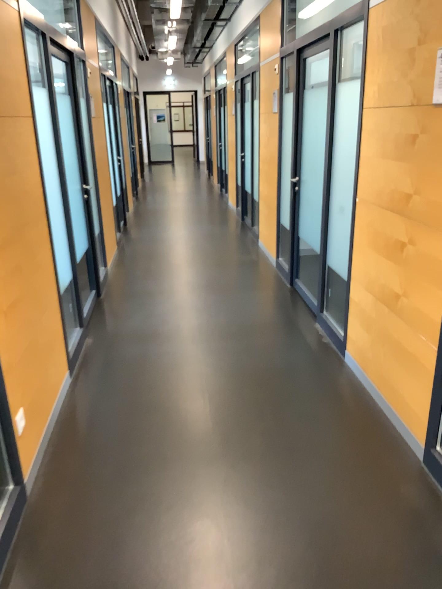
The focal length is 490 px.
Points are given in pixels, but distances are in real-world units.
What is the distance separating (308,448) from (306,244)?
2298 mm

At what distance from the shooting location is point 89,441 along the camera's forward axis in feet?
8.25

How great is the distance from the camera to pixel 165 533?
1.95 m

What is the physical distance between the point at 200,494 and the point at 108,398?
99 centimetres

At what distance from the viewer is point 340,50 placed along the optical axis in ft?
10.9

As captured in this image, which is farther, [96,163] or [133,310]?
[96,163]

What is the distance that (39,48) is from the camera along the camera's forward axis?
9.95 ft

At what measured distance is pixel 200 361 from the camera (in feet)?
10.9

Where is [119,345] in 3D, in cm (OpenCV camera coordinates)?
(-73, 42, 361)

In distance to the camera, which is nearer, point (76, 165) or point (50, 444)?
point (50, 444)

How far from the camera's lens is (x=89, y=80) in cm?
457

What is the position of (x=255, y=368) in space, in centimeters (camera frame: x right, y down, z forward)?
(23, 52, 322)

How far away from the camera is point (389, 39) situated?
94.7 inches

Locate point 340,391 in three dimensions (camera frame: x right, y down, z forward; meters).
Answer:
(0.71, 0.61, 2.92)

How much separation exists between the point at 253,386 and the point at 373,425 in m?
0.73

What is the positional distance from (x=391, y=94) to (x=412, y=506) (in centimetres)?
189

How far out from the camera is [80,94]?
4164mm

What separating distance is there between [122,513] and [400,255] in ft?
5.69

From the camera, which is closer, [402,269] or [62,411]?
[402,269]

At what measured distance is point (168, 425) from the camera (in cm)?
264

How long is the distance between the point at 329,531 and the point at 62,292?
1970 mm

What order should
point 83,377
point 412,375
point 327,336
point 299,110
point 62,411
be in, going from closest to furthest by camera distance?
point 412,375, point 62,411, point 83,377, point 327,336, point 299,110

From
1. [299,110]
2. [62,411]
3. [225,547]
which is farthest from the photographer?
[299,110]
